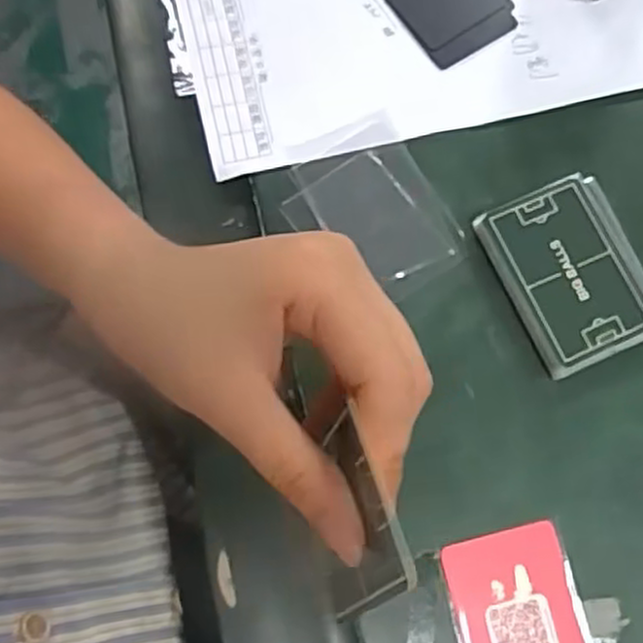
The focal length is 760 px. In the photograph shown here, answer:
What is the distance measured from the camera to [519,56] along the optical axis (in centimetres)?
40.6

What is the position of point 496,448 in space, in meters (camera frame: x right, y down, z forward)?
(0.082, 0.059, 0.348)

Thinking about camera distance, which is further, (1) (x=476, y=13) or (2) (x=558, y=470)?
(1) (x=476, y=13)

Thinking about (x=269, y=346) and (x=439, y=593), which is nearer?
(x=269, y=346)

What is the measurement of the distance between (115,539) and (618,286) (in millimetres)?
278

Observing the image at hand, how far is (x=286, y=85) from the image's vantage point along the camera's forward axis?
0.406 metres

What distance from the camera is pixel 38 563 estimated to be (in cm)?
34.9

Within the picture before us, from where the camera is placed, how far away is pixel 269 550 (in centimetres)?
35.8

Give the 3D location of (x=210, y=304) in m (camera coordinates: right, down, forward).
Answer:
(-0.033, -0.005, 0.230)

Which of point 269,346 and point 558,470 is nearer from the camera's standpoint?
point 269,346

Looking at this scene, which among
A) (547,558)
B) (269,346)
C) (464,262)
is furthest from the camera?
(464,262)

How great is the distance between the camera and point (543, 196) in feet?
1.197

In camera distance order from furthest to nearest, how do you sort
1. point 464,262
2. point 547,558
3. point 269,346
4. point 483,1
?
point 483,1
point 464,262
point 547,558
point 269,346

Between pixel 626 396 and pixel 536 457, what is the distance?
0.054 metres

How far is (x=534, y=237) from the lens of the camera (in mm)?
361

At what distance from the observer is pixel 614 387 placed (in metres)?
0.353

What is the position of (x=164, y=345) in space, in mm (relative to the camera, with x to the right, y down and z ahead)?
(-48, 7, 240)

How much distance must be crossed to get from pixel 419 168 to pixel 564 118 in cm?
8.4

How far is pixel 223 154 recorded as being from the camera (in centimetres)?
39.4

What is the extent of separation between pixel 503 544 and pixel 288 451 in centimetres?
16.4

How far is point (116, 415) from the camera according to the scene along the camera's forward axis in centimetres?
41.3

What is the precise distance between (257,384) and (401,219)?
18.2 cm

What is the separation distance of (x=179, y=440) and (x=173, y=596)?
8.88 inches
